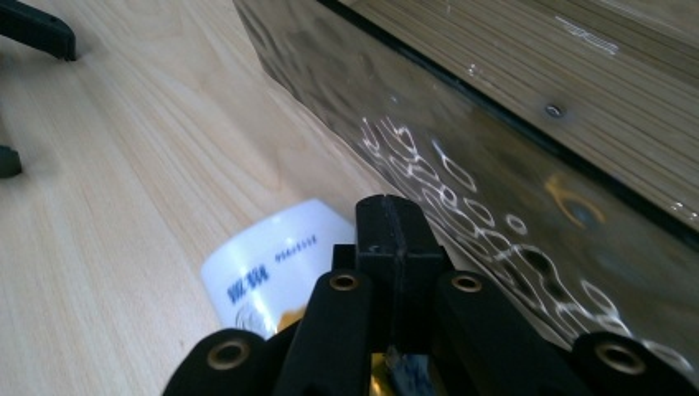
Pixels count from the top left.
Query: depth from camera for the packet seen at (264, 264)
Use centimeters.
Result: 10.9 centimeters.
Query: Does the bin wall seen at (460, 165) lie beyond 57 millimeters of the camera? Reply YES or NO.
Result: YES.
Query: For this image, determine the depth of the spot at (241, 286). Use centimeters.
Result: 10.7 centimeters.
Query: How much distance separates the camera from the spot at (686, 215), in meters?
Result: 0.056 meters.
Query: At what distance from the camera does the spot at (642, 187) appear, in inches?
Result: 2.3 inches.
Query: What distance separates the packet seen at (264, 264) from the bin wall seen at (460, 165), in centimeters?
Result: 6.4 centimeters.
